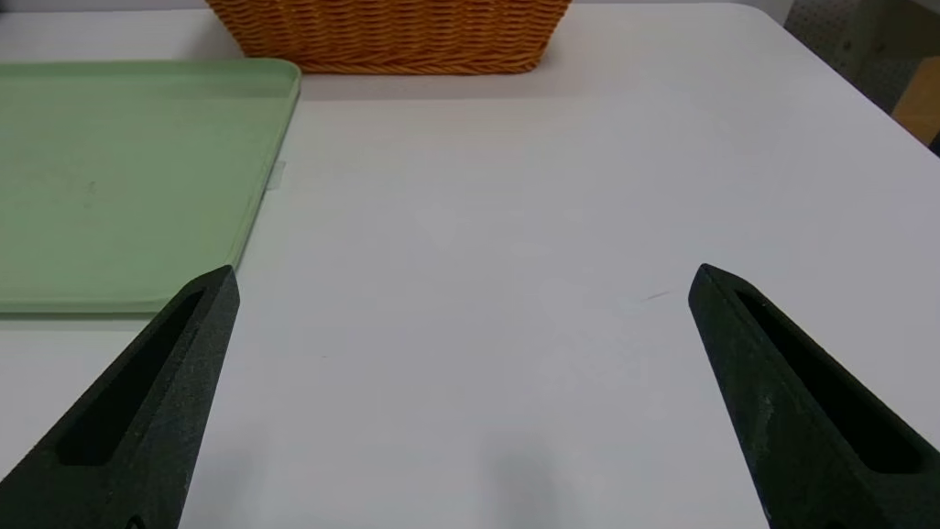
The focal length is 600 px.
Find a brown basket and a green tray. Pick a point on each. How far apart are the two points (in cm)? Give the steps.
Brown basket: pixel (383, 25), depth ~ 42.0 cm
Green tray: pixel (41, 188), depth ~ 34.8 cm
Gap in the image plane ~ 23.7 cm
Depth gap = 42.0 - 34.8 = 7.2 cm
Distance = sqrt(gap in the image plane**2 + depth gap**2) = sqrt(23.7**2 + 7.2**2) = 24.8 cm
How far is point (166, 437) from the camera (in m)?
0.08
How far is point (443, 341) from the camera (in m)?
0.26
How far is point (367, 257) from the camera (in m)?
0.30
